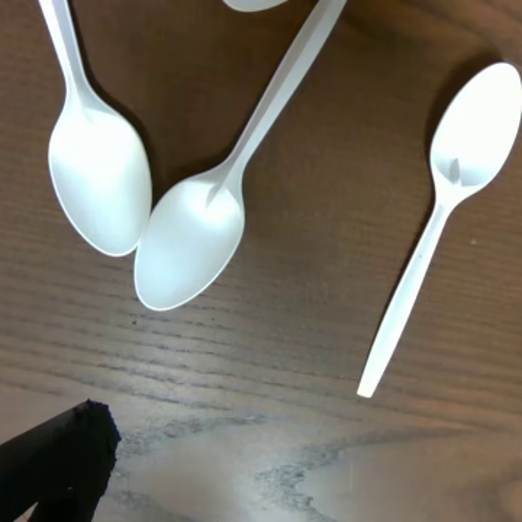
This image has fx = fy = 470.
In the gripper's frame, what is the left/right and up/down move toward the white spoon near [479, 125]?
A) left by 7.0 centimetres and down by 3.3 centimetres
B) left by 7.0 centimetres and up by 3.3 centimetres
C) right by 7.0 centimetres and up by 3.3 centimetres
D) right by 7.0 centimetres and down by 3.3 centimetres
C)
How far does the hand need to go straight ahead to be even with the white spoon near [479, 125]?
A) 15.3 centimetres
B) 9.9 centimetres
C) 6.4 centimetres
A)
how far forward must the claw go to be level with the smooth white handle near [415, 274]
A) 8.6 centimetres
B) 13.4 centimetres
B)
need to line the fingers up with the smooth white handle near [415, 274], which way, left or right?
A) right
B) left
A)
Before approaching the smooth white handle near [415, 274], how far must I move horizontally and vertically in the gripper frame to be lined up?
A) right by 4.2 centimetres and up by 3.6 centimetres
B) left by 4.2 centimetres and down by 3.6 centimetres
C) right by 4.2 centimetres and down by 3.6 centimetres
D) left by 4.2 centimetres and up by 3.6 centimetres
C)
